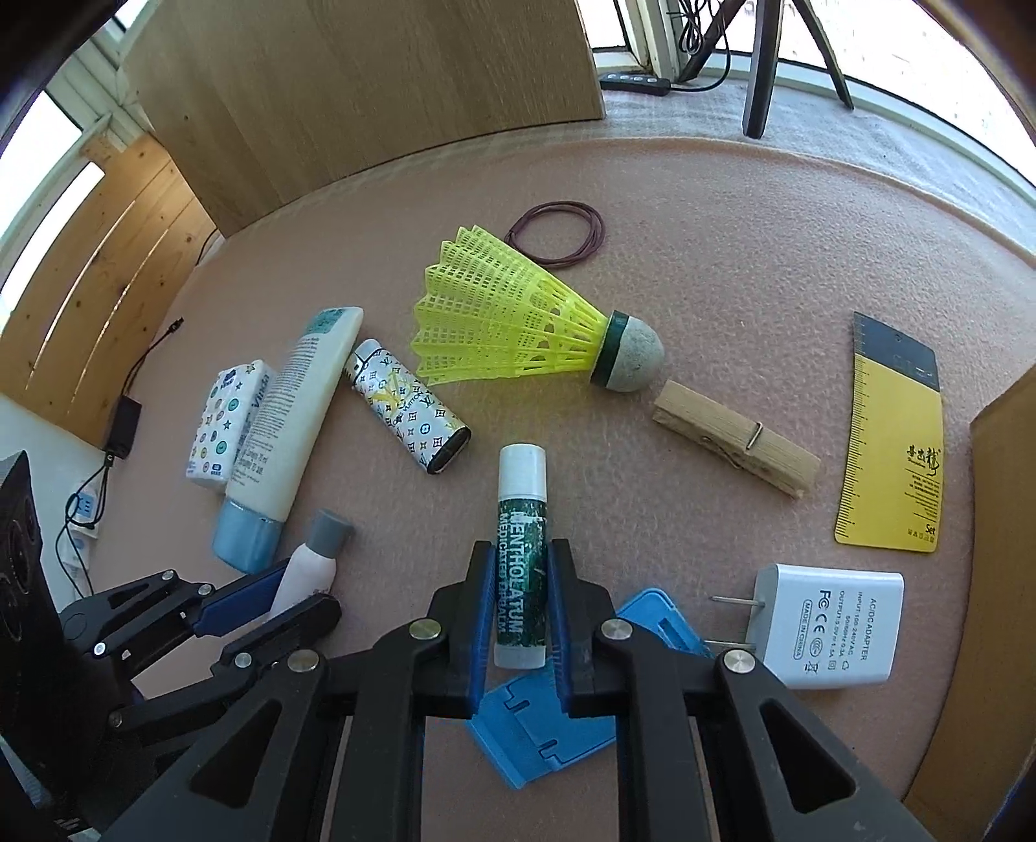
(1) From the camera's viewpoint, should the wooden clothespin be moved right or left to close the sideways gap to the yellow shuttlecock?
Solution: left
(2) Assuming the lens faces north, is the wooden clothespin east or west of the yellow shuttlecock?
Solution: east
(3) Towing the yellow shuttlecock and the white power adapter away from the lens together, is the yellow shuttlecock the trailing one?
Solution: no
(4) If arms enter from the left and right edges of the photo and the nearer arm always does the grasp, should the right arm take the white power adapter?
Solution: yes
